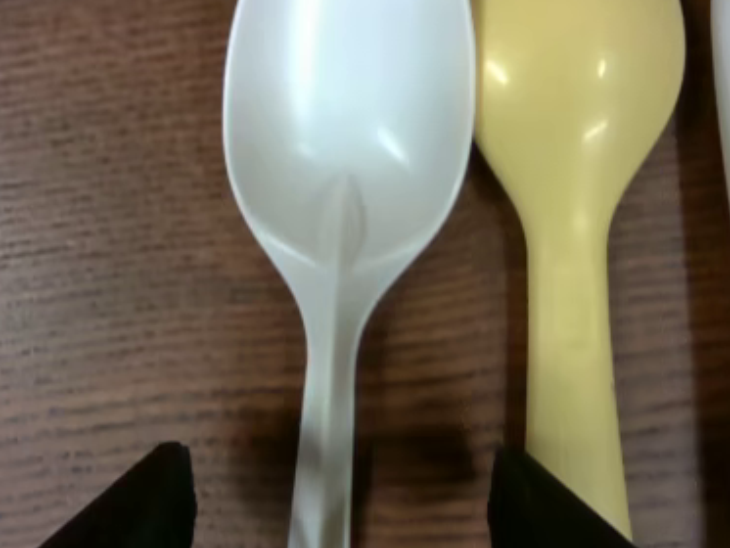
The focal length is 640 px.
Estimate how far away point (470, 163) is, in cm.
10.3
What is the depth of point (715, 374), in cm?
10.2
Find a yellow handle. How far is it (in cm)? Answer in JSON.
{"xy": [570, 423], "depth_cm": 9.7}
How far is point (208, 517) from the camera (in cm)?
10.7
